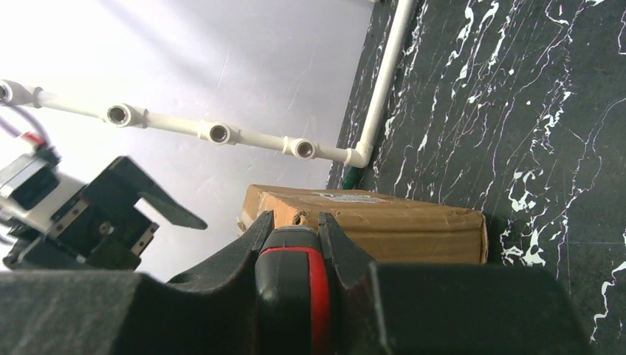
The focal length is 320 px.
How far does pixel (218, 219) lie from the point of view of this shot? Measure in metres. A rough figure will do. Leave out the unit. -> 0.89
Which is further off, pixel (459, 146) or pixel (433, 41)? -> pixel (433, 41)
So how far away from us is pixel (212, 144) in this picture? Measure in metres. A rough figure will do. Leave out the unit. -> 0.84
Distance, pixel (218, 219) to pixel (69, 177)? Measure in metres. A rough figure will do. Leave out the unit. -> 0.57
